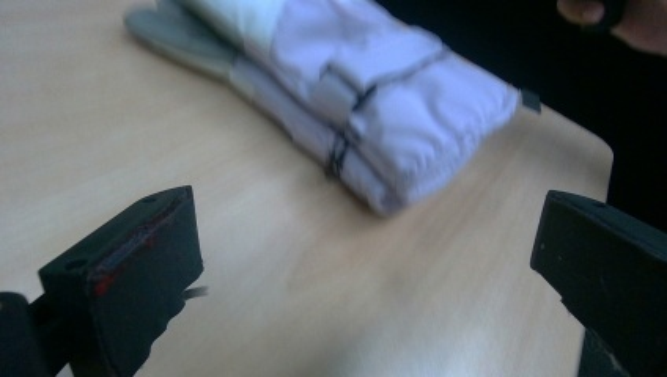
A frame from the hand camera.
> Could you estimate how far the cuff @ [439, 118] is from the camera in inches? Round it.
7 in.
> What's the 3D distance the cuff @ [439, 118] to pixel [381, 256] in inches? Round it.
Roughly 3 in.
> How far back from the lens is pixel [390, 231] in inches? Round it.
The camera is 8 in from pixel [390, 231].
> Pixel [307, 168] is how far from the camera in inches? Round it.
It's roughly 8 in from the lens.
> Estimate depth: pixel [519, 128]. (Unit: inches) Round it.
Close to 13 in.
